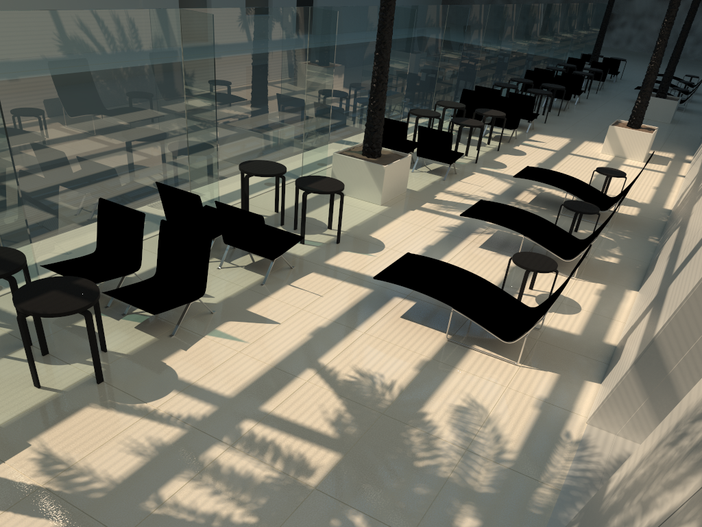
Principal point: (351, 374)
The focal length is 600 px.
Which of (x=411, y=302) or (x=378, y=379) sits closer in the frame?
(x=378, y=379)

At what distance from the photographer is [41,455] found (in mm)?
4608

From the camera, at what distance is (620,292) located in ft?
26.5

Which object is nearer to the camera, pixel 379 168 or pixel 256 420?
pixel 256 420

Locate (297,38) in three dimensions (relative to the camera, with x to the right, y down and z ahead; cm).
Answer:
(-82, -521, 925)

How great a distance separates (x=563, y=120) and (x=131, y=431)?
664 inches

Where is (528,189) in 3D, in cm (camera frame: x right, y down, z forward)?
(343, -356, 1152)

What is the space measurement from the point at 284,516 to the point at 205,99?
570 centimetres

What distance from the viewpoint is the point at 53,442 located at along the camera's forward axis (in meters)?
4.74

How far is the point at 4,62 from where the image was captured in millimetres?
5641

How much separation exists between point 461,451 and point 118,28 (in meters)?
5.83

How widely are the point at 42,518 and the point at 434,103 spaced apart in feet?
44.5

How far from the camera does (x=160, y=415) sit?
5.13 metres

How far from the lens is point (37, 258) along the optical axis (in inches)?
263

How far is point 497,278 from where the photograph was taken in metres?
8.05

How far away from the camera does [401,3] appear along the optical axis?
3489 cm

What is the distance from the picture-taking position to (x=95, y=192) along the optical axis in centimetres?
705

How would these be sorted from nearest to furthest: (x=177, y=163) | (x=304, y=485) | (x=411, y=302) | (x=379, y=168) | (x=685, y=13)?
(x=304, y=485), (x=411, y=302), (x=177, y=163), (x=379, y=168), (x=685, y=13)

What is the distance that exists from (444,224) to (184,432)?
614cm

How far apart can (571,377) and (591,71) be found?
20.1 metres

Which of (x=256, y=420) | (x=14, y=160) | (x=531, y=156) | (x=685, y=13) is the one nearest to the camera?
(x=256, y=420)

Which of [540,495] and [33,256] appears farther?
[33,256]

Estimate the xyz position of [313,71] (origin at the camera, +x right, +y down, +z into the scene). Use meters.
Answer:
(-0.61, -4.92, 9.70)
